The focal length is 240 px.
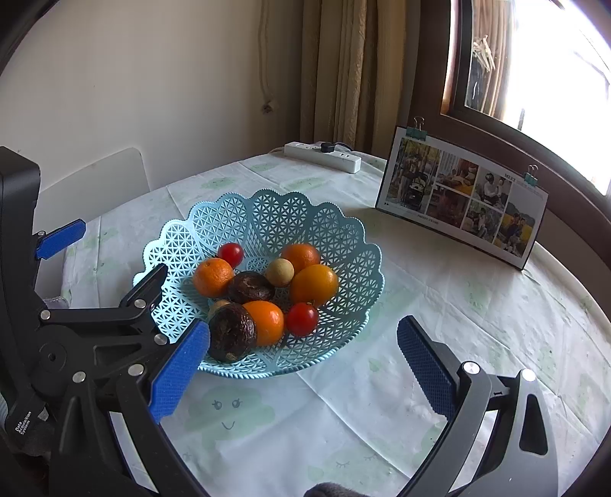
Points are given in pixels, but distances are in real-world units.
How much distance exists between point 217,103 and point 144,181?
341mm

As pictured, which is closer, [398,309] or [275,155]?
[398,309]

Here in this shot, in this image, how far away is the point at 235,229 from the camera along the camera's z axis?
268 millimetres

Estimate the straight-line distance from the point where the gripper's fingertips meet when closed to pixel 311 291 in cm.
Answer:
6.4

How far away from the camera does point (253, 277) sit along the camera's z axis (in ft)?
0.685

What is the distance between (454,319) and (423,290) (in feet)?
0.164

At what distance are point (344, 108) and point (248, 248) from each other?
65.1cm

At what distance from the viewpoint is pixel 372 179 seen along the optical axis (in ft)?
1.519

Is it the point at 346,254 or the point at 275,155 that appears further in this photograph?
the point at 275,155

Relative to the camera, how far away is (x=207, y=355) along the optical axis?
0.147m

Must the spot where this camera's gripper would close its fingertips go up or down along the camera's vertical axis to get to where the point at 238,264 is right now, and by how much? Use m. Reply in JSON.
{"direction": "up", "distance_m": 0.024}

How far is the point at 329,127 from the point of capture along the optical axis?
765mm

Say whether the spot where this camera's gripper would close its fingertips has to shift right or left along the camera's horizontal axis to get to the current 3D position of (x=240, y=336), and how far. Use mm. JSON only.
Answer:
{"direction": "left", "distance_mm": 41}

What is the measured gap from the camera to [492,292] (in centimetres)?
23.6

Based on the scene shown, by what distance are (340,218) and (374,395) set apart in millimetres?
176

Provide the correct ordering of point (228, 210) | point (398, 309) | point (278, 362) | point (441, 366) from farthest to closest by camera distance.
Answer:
point (228, 210), point (398, 309), point (278, 362), point (441, 366)

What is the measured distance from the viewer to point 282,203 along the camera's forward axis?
0.274 m

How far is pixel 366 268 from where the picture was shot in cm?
20.3

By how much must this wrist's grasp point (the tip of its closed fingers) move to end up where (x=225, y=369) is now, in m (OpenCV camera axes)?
(-0.051, 0.037, 0.001)

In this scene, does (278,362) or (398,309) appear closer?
(278,362)

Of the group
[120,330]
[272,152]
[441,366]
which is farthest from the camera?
[272,152]

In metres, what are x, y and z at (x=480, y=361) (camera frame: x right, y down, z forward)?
(0.177, 0.109, 0.167)

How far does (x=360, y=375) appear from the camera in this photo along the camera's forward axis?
16.8cm

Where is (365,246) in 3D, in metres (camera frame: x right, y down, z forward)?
(0.058, -0.006, 0.214)

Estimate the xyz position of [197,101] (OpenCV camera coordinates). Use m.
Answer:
(-0.331, -0.470, 0.568)

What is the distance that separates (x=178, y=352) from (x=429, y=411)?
187mm

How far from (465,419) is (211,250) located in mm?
261
